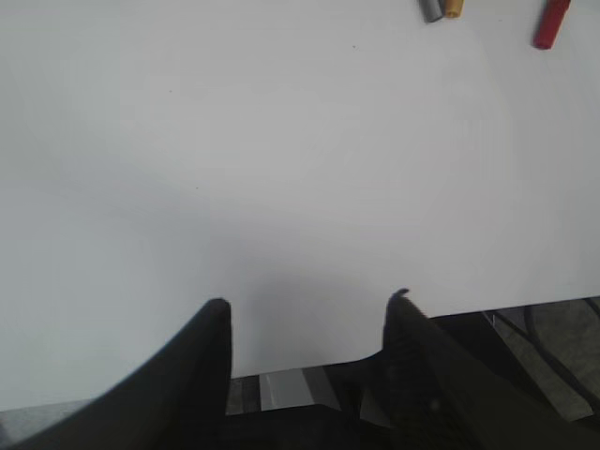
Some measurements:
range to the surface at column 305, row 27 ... 310 millimetres.
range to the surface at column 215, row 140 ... 307 millimetres.
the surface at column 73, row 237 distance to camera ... 298 millimetres.
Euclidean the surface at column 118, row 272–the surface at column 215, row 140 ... 107 millimetres.
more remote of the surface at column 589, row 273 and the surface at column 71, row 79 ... The surface at column 589, row 273.
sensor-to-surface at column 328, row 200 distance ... 322 millimetres.
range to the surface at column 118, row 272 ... 304 millimetres.
